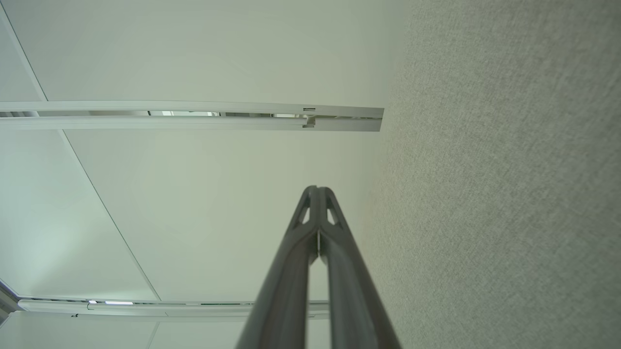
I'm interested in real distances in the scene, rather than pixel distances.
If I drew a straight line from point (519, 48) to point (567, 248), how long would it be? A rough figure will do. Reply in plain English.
Measured in 3D, the distance from point (519, 48) to point (567, 248) is 118 mm.
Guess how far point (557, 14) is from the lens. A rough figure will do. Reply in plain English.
The distance between the camera and point (557, 14) comes out to 117 mm.
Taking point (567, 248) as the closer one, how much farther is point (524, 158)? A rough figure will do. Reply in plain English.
Point (524, 158) is farther from the camera than point (567, 248) by 24 mm.
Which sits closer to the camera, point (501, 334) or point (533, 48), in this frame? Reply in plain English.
Between point (501, 334) and point (533, 48), the one that comes first in depth is point (533, 48).
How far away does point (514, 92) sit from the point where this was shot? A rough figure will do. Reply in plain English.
Point (514, 92) lies at roughly 146 mm from the camera.
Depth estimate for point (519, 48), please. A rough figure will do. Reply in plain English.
The distance between the camera and point (519, 48) comes out to 141 mm.
